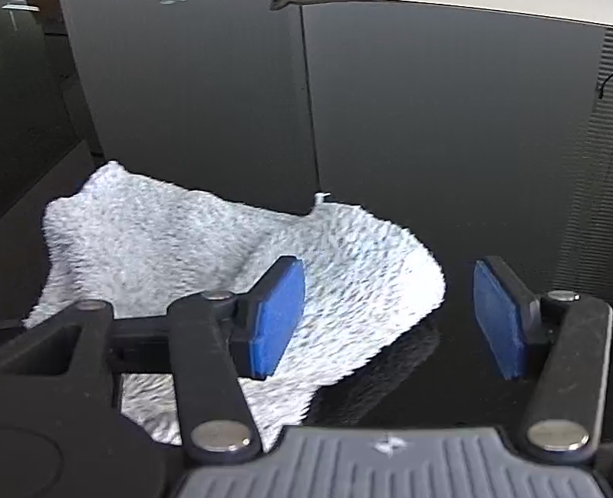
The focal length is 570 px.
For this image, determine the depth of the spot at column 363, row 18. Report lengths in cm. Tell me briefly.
It's about 42.3 cm away.

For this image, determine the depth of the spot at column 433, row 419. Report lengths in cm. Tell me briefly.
About 18.2 cm.

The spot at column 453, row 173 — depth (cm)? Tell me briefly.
It's about 27.5 cm away.

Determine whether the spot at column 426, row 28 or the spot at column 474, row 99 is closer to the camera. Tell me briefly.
It's the spot at column 474, row 99.

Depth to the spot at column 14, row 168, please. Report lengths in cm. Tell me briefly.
It's about 32.0 cm away.

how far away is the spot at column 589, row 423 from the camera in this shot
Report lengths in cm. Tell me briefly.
6.0 cm from the camera.

